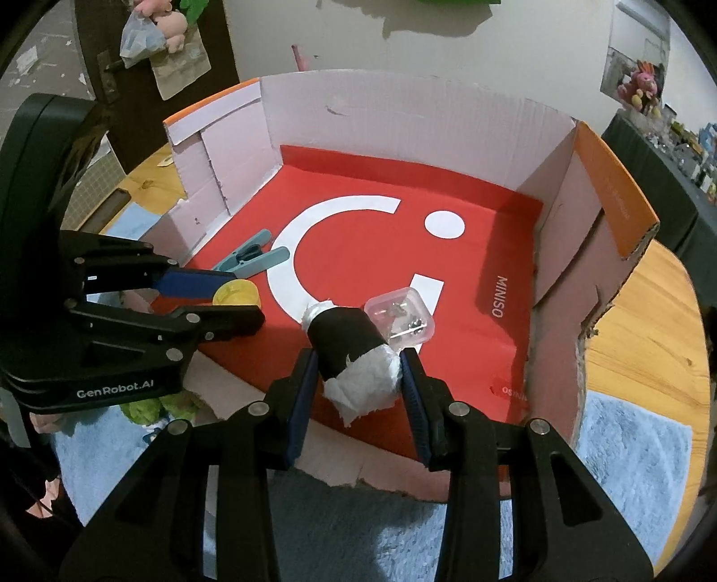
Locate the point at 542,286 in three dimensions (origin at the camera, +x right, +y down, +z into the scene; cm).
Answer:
(12.2, 0.0, 15.2)

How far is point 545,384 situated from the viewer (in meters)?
0.11

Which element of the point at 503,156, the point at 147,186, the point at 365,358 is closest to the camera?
the point at 365,358

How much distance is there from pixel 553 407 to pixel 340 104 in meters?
0.25

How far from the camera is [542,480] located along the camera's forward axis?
0.04m

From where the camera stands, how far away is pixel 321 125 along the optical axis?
215mm

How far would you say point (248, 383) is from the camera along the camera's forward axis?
131 millimetres

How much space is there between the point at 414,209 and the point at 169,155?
1.491 feet

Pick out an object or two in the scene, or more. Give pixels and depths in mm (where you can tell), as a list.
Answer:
- black roll [347,338]: 117 mm
- wooden tabletop [645,340]
- clear plastic case [401,323]
- blue towel [628,448]

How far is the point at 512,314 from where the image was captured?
0.15 metres

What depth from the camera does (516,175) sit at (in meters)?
0.17

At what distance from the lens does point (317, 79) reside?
18.2 centimetres

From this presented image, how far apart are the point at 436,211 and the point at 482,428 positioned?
0.18 meters

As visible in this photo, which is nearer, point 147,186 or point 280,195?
point 280,195

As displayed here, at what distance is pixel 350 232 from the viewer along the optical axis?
20.5 centimetres

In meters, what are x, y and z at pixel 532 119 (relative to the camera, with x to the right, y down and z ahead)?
(0.121, -0.115, 0.136)

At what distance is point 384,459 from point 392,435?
0.078ft

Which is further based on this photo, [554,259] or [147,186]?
[147,186]
